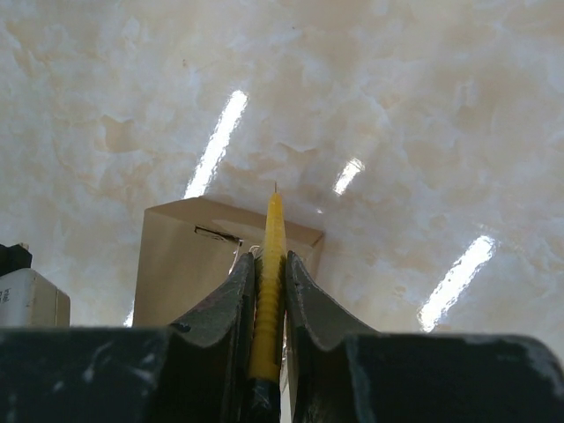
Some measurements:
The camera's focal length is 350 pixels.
How much distance lies between the spot at pixel (297,115) and the thin yellow ridged blade at pixel (273,229), point to point? A rough figure will do. Use a full sentence.
The estimated distance from the thin yellow ridged blade at pixel (273,229) to the spot at pixel (297,115) is 108 mm.
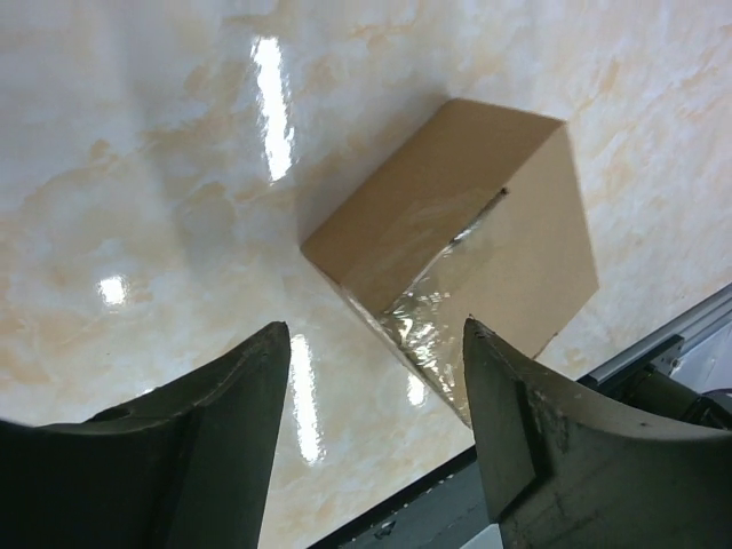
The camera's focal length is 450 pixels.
How much distance lies between the marble counter at pixel (137,172) and the spot at pixel (239,181), point to point? A rough figure will do. Use a full sentence.
The estimated distance from the spot at pixel (239,181) to the marble counter at pixel (137,172) is 34 mm.
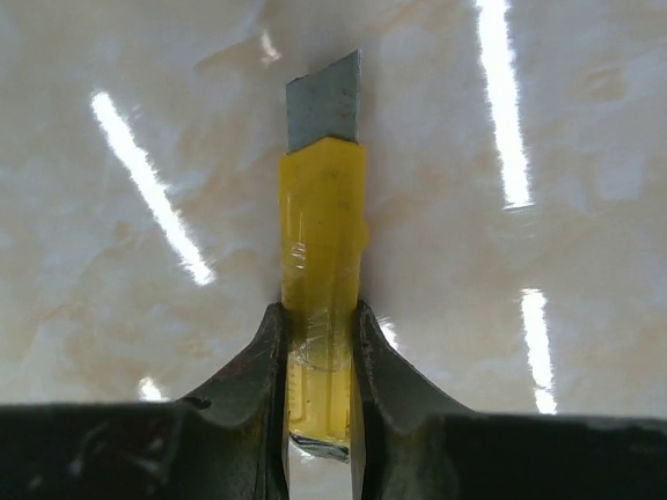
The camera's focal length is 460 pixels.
How much distance lies between the spot at pixel (424,48) and the knife at pixel (321,272), point to point? A rough figure will do. Use a full sentence.
The estimated distance from the knife at pixel (321,272) to the spot at pixel (424,48) is 63 mm.
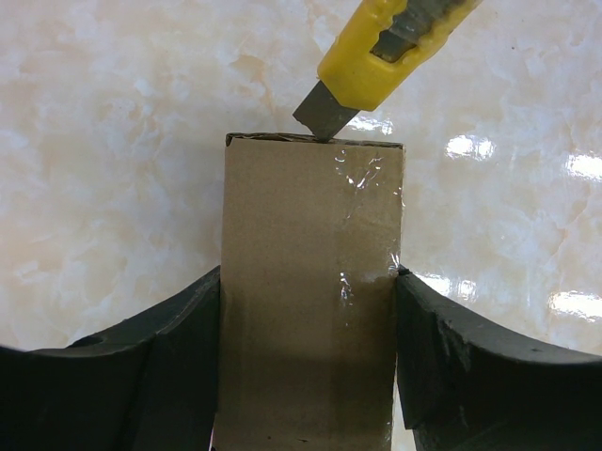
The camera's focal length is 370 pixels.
How much distance lies between the express box at pixel (301,235) and the yellow utility knife at pixel (386,46), point to point? A rough figure will do. Use a full sentence.
The estimated distance from the yellow utility knife at pixel (386,46) to the express box at pixel (301,235) is 62 mm.
